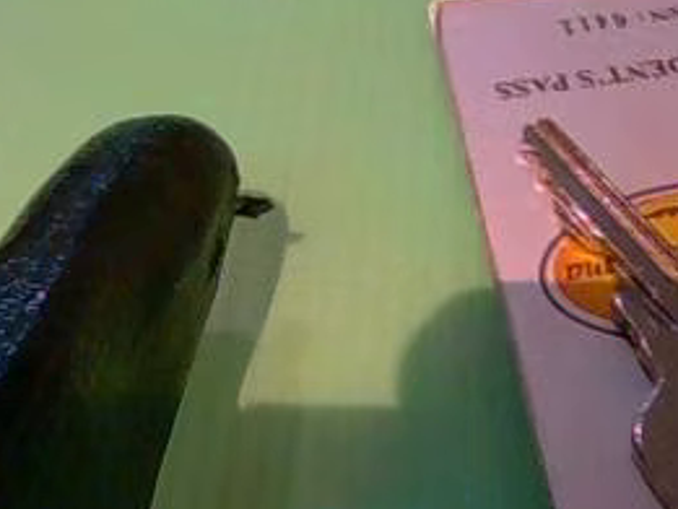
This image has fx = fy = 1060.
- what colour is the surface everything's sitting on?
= Light green
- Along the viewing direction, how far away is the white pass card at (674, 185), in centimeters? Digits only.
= 11.3
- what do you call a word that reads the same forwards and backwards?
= It's called a palindrome, like "level".
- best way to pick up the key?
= Pinch its wide head, lift gently
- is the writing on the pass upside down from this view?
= Yes, it's upside down
